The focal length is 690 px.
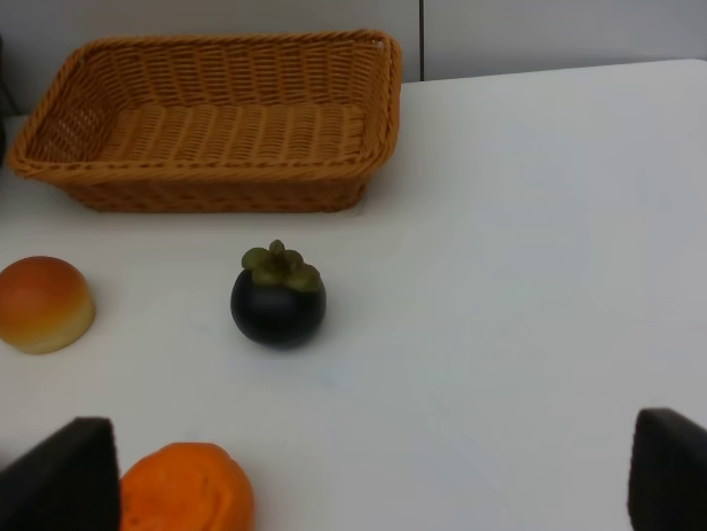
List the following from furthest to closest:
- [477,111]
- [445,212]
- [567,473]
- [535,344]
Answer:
1. [477,111]
2. [445,212]
3. [535,344]
4. [567,473]

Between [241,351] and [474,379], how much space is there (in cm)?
15.5

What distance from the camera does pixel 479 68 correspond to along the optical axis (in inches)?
27.85

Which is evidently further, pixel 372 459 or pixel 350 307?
pixel 350 307

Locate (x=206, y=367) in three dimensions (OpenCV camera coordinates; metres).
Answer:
(-0.097, 0.067, 0.457)

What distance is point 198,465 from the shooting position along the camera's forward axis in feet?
1.163

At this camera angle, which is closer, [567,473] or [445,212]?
[567,473]

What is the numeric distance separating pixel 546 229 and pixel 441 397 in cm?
16.7

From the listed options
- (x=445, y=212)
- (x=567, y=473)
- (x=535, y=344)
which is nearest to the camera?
(x=567, y=473)

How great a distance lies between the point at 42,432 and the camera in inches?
17.03

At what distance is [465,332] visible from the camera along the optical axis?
0.458 metres

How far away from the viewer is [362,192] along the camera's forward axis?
1.785 feet

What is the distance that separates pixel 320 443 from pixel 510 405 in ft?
0.382

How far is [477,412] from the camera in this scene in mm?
416

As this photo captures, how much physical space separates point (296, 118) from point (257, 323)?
0.274 meters

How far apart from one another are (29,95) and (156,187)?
306mm

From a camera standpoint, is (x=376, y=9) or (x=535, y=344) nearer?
(x=535, y=344)

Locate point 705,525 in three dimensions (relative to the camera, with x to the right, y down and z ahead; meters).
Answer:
(0.049, 0.036, 0.096)

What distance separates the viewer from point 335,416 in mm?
422

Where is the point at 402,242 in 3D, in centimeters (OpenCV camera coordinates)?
(3.7, -1.7, 52.2)

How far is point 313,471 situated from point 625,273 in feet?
0.830

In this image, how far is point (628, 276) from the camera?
47.9cm

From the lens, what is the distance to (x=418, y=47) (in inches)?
27.25
